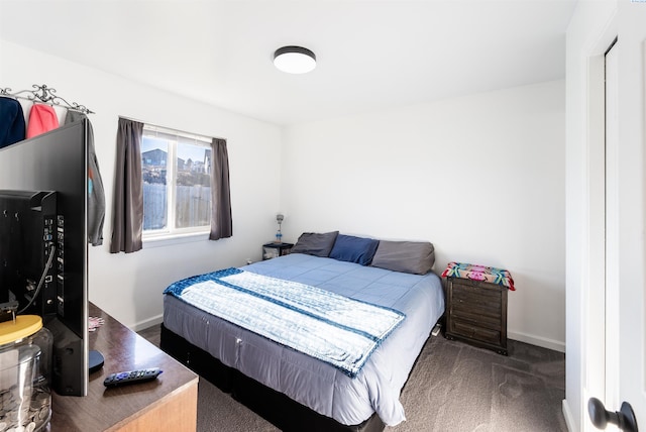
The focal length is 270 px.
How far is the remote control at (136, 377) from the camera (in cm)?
79.2
